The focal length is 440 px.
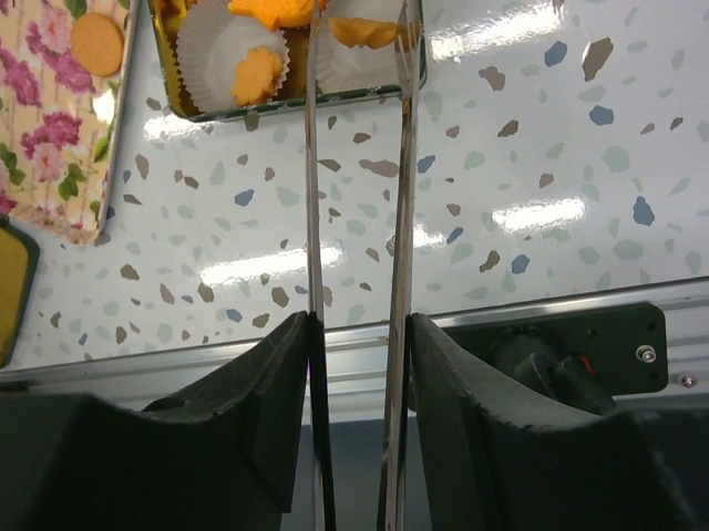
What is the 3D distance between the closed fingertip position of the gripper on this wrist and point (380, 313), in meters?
0.215

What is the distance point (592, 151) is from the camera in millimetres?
296

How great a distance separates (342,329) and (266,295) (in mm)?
72

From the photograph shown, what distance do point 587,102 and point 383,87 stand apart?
0.138 metres

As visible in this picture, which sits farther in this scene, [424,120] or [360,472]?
[360,472]

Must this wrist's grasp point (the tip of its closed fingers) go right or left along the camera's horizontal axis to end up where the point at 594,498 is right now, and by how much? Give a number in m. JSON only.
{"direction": "right", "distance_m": 0.023}

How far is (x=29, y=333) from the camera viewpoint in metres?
0.446

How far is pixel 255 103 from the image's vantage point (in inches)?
11.75

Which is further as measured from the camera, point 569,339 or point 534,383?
point 569,339

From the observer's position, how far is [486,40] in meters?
0.289

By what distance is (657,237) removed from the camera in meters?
0.305

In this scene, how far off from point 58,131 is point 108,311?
167 mm

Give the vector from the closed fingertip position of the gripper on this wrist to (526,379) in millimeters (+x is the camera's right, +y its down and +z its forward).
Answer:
(90, 40, 85)

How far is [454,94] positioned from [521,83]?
0.044 metres

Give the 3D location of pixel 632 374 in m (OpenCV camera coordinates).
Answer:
(0.206, 0.079, 0.331)

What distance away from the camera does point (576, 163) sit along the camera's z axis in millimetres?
301

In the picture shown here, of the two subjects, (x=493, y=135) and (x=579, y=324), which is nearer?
(x=493, y=135)

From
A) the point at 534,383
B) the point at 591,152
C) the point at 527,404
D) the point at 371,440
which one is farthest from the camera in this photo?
the point at 371,440

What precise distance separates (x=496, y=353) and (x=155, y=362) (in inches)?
12.60

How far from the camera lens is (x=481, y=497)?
0.218 ft

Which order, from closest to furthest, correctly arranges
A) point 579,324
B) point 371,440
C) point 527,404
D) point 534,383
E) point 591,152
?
1. point 527,404
2. point 534,383
3. point 591,152
4. point 579,324
5. point 371,440

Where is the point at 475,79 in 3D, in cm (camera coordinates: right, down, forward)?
(7.7, -13.3, 29.7)

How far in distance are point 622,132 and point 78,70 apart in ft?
1.348

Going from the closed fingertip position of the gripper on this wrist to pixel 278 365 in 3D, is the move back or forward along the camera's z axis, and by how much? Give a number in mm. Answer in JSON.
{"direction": "back", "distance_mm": 51}

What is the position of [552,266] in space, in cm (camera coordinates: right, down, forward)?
(14.1, -0.5, 32.5)

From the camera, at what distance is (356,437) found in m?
0.397

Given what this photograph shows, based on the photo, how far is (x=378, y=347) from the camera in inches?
14.66
